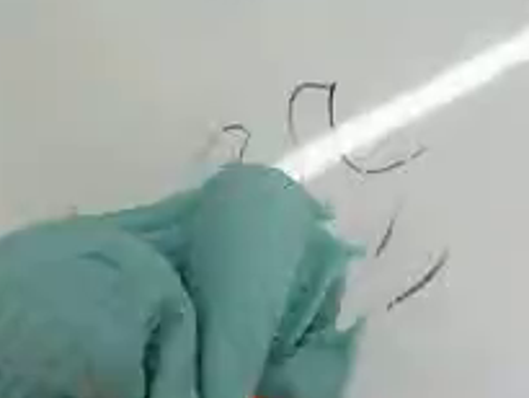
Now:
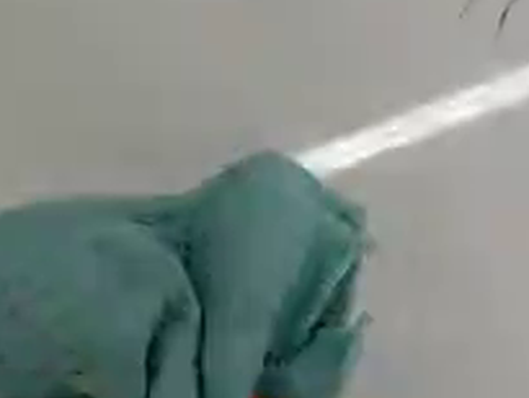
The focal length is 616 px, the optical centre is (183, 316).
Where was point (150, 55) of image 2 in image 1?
out of view
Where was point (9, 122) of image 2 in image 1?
out of view
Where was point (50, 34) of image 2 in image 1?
out of view
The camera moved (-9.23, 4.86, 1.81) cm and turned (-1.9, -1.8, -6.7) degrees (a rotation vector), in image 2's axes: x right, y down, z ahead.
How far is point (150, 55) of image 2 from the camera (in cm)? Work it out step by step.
In image 1: out of view, so can't triangulate
Estimated depth ≈ 25.8 cm
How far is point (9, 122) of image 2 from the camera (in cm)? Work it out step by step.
In image 1: out of view, so can't triangulate
Estimated depth ≈ 25.0 cm
